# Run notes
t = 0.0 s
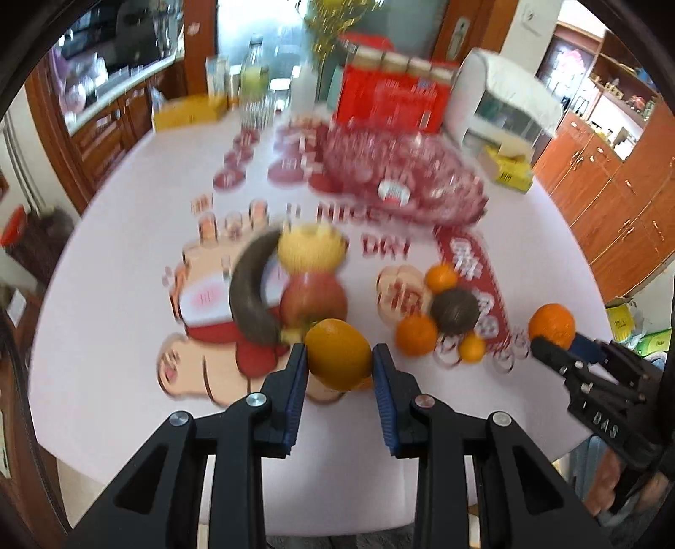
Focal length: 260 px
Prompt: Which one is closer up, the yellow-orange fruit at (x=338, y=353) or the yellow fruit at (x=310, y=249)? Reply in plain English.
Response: the yellow-orange fruit

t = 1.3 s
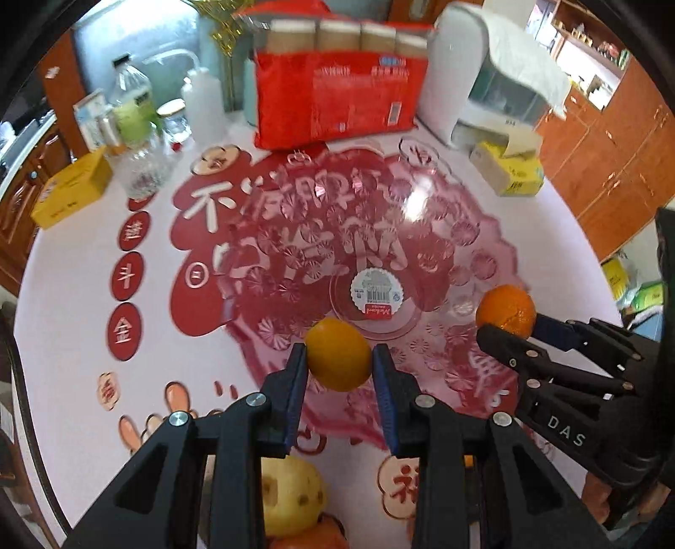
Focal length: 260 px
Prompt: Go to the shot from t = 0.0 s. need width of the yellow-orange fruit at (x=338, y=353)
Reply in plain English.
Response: About 37 mm across.

